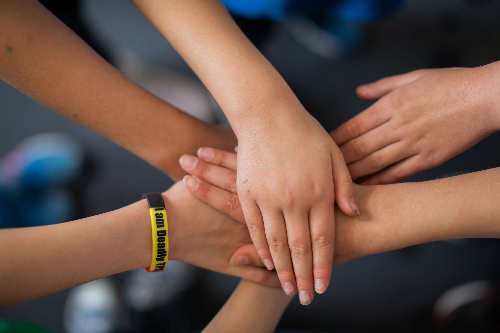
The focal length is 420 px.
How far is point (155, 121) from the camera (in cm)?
33.9
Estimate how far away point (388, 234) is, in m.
0.303
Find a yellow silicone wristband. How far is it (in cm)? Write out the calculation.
Position in the image: (158, 232)
Edge pixels: (156, 192), (160, 270)
Span in the image = √((160 − 156)² + (270 − 192)²) = 78 px
True span ≈ 5.7 cm
Depth = focal length × true span ÷ span in the image = 420 × 5.7 ÷ 78 = 30.7 cm
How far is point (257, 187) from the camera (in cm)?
28.4
